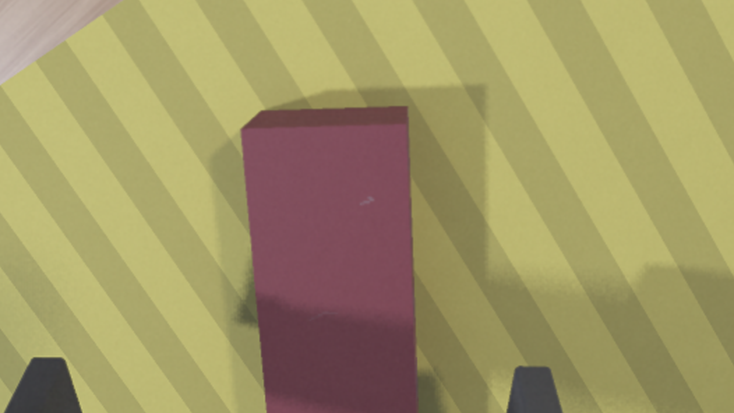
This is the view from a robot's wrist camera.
* **wrist-cam fingertip alignment to the block @ column 335, row 300:** right by 0.6 cm / up by 0.7 cm
* **wrist-cam fingertip alignment to the spot at pixel column 424, row 230:** right by 2.2 cm / up by 1.0 cm
* **wrist-cam fingertip alignment to the spot at pixel column 588, row 229:** right by 5.0 cm / up by 1.2 cm
* **forward gripper travel left to the block @ column 335, row 300:** 1.4 cm
* **approach-axis distance from the fingertips to the spot at pixel column 424, row 230:** 2.8 cm
